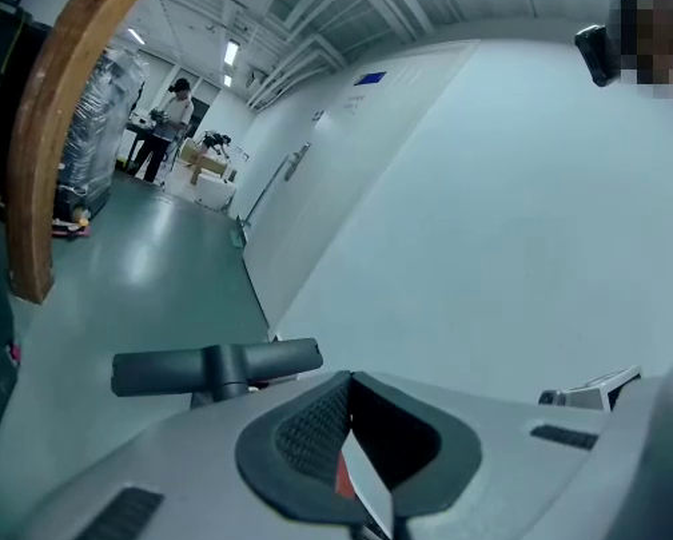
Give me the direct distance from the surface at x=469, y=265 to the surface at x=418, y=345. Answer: Just about 11.3 inches.
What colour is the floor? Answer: Dark green
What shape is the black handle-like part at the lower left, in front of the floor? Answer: It is shaped like a T, with a long bar across a short stem.
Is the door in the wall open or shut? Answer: The door looks shut.
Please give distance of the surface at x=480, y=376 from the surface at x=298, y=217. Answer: Somewhere around 47.4 inches.
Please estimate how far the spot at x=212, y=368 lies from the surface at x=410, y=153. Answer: roughly 37.5 inches
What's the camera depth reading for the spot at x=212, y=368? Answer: Roughly 7.3 inches from the viewpoint.
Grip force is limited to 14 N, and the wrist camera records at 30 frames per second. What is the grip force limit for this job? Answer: The grip force limit is 14 N.
